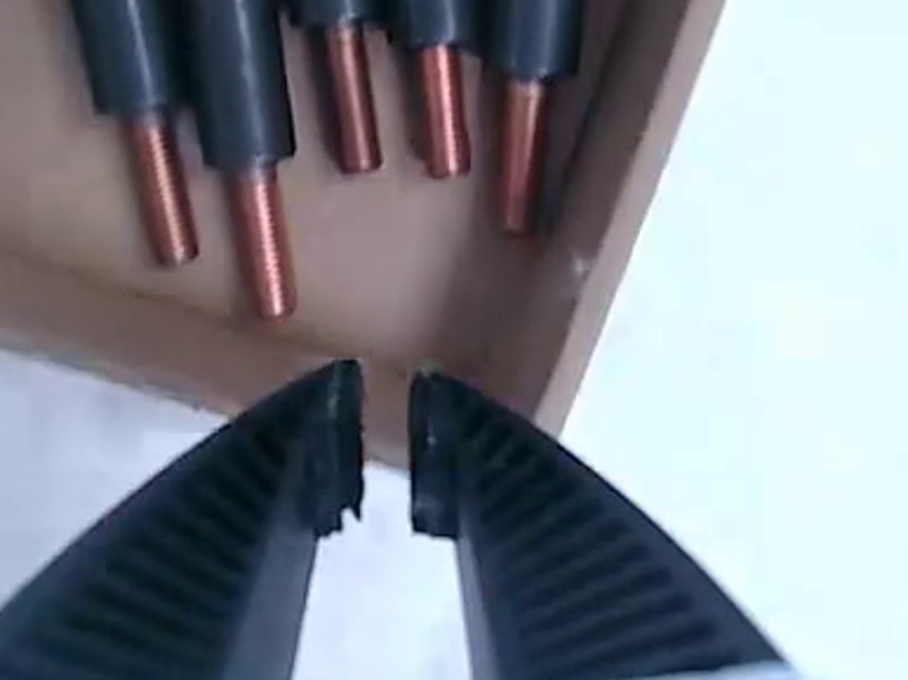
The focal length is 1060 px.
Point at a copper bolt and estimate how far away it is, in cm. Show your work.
Location: (252, 191)
Endpoints: (250, 169), (276, 317)
Span in the image = √((276 - 250)² + (317 - 169)²) = 150 px
Real span ≈ 3.1 cm
Depth = focal length × real span / span in the image = 1060 × 3.1 / 150 = 21.9 cm
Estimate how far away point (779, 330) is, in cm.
23.0
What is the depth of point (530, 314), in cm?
20.7
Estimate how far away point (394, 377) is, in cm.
21.7
